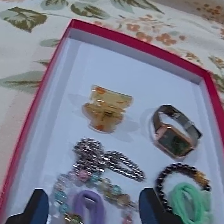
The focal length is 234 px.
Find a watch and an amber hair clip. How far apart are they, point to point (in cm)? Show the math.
Watch: at (174, 133), depth ≈ 21.7 cm
Amber hair clip: at (107, 108), depth ≈ 21.1 cm
Difference in the image plane ≈ 6.9 cm
Depth difference = 21.7 − 21.1 = 0.6 cm
Distance = √(difference in the image plane² + depth difference²) = √(6.9² + 0.6²) = 6.9 cm
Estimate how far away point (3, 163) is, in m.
0.181
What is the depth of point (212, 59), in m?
0.369
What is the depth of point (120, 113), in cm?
21.4
